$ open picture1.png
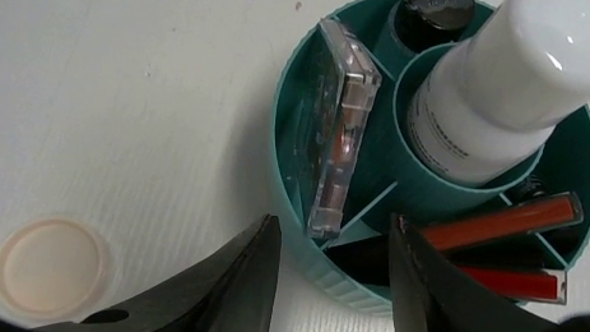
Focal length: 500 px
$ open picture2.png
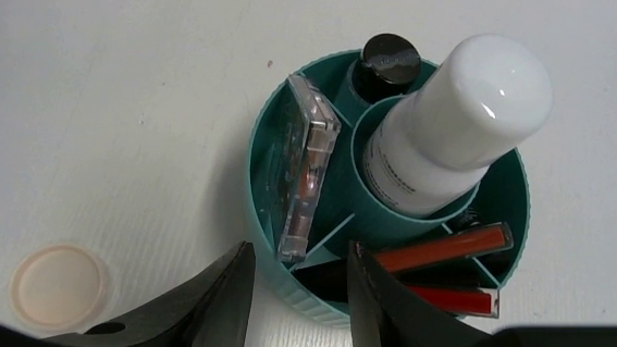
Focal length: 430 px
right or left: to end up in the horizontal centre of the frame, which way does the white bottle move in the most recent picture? Left
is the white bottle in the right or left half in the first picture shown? Right
